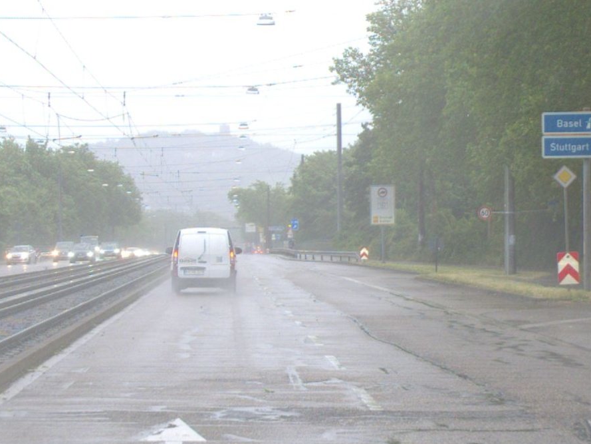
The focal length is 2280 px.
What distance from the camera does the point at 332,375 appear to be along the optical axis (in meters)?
24.7

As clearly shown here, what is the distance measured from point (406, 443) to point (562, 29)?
5118cm

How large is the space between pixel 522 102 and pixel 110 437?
52461mm

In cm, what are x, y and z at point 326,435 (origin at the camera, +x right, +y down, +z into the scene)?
(24, 166, 1779)

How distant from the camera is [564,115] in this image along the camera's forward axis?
57401mm

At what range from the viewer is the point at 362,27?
57639 mm

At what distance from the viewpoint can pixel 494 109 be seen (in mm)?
69989

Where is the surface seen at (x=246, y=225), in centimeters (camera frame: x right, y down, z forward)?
(-129, 10, 6044)

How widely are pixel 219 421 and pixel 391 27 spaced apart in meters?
39.3

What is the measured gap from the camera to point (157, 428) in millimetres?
18061

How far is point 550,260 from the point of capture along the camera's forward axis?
2158 inches

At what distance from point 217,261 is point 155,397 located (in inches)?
1524

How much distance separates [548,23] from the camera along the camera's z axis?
2682 inches

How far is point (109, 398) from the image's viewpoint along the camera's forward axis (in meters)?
21.4

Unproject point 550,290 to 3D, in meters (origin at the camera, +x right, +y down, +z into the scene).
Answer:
(6.31, 1.68, 56.22)

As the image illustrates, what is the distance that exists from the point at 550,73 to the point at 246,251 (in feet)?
40.1

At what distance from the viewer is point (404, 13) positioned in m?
57.6
